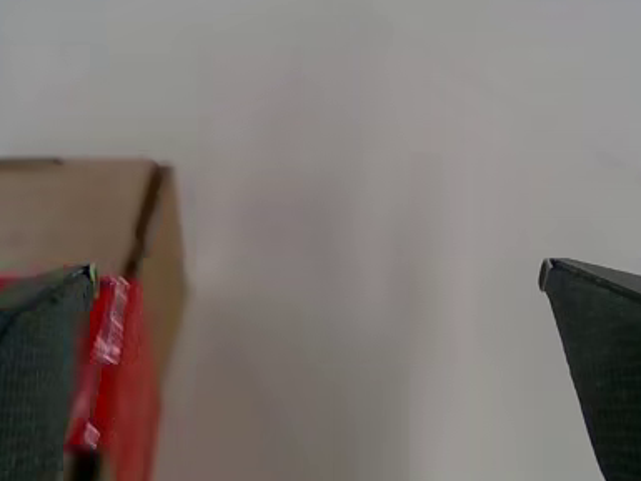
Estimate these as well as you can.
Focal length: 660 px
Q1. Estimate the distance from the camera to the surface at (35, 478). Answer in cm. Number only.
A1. 7.7

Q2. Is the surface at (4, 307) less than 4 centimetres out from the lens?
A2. Nope

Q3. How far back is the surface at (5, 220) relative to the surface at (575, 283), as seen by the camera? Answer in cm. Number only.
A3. 8.5

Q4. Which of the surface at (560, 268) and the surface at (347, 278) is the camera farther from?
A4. surface at (347, 278)

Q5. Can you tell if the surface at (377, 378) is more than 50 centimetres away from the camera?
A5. Nope

